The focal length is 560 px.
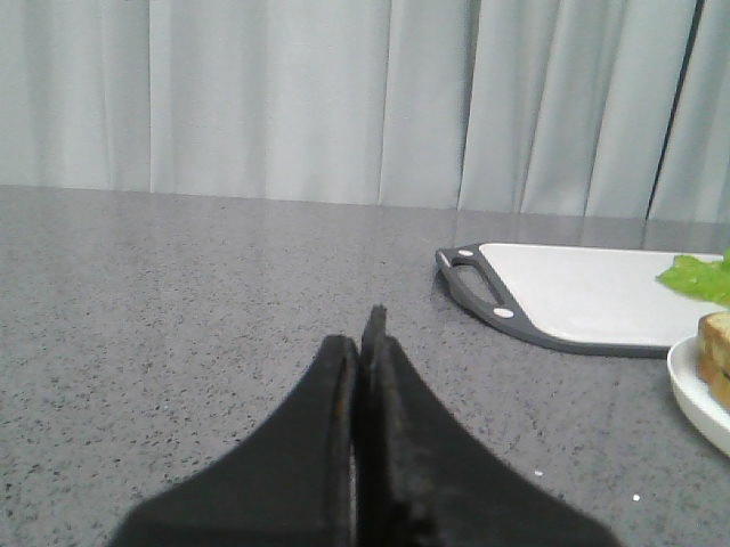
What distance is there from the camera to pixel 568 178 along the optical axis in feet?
2.661

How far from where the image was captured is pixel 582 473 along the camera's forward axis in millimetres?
272

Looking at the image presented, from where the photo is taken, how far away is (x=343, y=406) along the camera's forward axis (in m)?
0.093

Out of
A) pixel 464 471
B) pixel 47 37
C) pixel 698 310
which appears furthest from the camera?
pixel 47 37

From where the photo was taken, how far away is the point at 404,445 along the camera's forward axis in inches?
3.08

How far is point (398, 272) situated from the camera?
53.0 centimetres

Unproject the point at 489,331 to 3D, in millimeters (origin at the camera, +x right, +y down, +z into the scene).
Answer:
(93, 62, 420)

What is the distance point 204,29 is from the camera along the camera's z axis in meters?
0.708

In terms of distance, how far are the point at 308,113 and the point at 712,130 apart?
1.858 ft

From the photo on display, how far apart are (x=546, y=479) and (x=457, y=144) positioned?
0.573m

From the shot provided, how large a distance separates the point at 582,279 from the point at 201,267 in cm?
35.4

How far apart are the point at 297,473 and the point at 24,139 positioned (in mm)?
824

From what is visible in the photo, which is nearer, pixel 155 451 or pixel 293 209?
pixel 155 451

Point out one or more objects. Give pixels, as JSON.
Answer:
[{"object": "plate", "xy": [697, 393]}]

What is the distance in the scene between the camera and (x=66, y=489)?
0.791 feet

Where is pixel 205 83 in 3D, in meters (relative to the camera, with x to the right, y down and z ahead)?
(-0.208, -0.214, 0.731)

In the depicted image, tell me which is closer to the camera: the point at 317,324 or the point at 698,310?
the point at 317,324

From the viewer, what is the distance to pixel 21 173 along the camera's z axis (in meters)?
0.757
